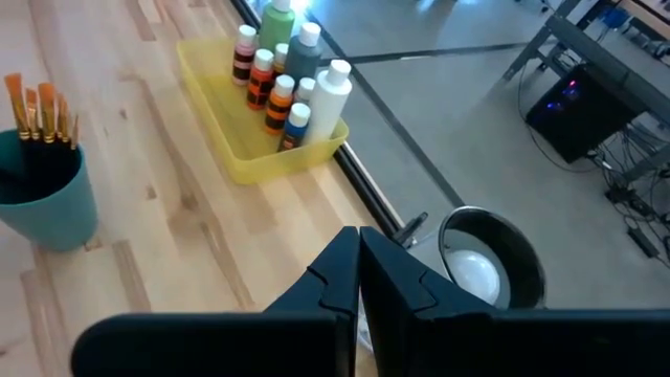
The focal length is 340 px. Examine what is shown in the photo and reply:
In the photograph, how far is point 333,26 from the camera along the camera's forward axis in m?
2.451

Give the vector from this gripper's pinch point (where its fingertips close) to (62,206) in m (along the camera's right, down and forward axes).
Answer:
(-0.252, 0.001, 0.192)

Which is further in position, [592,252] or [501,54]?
[501,54]

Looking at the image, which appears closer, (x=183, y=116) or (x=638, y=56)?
(x=183, y=116)

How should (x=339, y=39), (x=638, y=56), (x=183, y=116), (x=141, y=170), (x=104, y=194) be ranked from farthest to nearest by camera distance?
1. (x=638, y=56)
2. (x=339, y=39)
3. (x=183, y=116)
4. (x=141, y=170)
5. (x=104, y=194)

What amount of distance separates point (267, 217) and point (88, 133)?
26.8 centimetres

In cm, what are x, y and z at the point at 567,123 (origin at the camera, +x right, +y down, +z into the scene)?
(158.3, -41.5, 228.2)

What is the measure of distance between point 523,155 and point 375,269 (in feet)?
8.293

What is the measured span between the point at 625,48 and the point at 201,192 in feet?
13.072

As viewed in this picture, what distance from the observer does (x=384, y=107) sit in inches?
82.52

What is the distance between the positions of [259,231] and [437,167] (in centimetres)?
163.5

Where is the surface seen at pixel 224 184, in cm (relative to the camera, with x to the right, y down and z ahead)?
(-15.3, 0.0, 47.9)

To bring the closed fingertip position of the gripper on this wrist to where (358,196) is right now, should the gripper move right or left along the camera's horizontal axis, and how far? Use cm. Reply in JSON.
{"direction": "right", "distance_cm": 2.9}

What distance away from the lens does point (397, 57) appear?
2483 millimetres

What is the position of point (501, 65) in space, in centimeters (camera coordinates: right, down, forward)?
(145.0, -102.4, 291.7)

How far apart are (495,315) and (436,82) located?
2626 millimetres

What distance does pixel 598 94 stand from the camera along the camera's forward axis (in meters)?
2.086

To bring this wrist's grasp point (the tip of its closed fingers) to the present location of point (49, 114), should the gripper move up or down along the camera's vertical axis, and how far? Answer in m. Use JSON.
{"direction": "up", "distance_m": 0.080}

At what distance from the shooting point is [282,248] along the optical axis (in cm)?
45.1

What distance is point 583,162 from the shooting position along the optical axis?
2.427 metres

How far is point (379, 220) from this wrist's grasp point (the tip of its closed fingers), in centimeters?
41.4

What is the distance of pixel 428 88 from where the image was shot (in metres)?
2.373

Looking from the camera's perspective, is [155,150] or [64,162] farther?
[155,150]

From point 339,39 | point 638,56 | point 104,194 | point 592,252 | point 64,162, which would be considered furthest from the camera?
point 638,56

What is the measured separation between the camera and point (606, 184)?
2343 mm

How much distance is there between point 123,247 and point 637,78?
106.18 inches

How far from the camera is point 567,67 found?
2.460m
